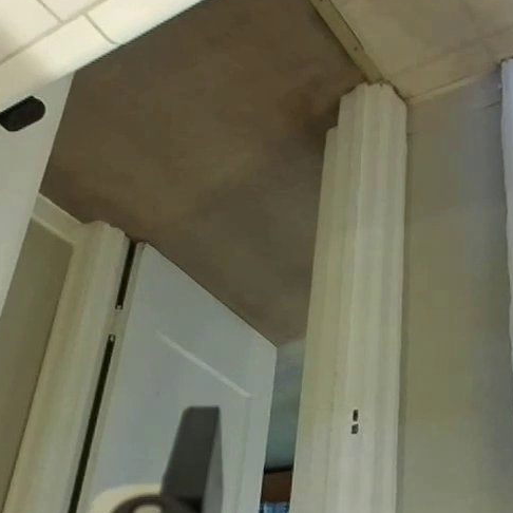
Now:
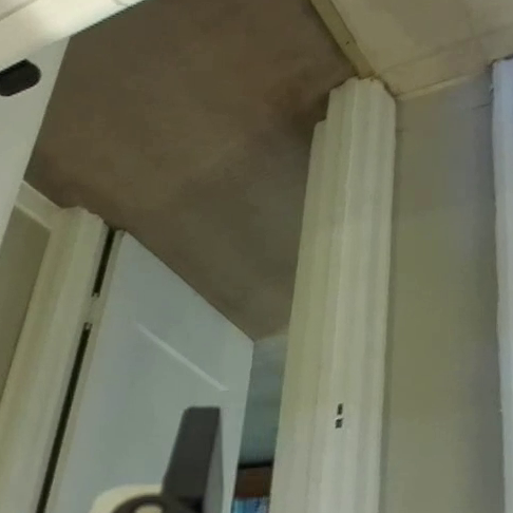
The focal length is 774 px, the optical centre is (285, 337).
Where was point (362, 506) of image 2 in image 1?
[381, 509]
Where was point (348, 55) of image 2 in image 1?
[357, 61]
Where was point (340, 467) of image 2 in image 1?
[358, 471]
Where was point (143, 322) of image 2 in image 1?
[165, 331]
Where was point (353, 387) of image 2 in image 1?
[368, 393]
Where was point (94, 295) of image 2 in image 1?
[117, 307]
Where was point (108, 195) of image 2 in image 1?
[128, 209]
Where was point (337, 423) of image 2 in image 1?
[353, 428]
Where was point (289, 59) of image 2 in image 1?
[298, 69]
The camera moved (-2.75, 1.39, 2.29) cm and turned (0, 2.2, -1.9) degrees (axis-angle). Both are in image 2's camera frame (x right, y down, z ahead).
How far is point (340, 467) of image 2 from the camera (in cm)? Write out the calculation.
Same point in image 1: (358, 471)
Lens distortion: small
Without the rotation = (358, 471) rotated by (0, -2.2, 1.9) degrees = (324, 472)
Disparity in x = 324 - 340 = -16 px
Pixels from centre = 324 - 285 = 39 px
Depth = (focal length * move right - pixels from centre * move ahead) / disparity = (774 * (-2.75) - 39 * 2.29) / (-16) = (-2128.5 - 89.31) / (-16) = -2217.81 / (-16) = 138.6 cm
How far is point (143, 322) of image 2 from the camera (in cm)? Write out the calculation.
Same point in image 1: (165, 331)
Lens distortion: small
Without the rotation = (165, 331) rotated by (0, -2.2, 1.9) degrees = (135, 326)
Disparity in x = 135 - 143 = -8 px, too small to triangulate
Estimated depth: about 252.1 cm
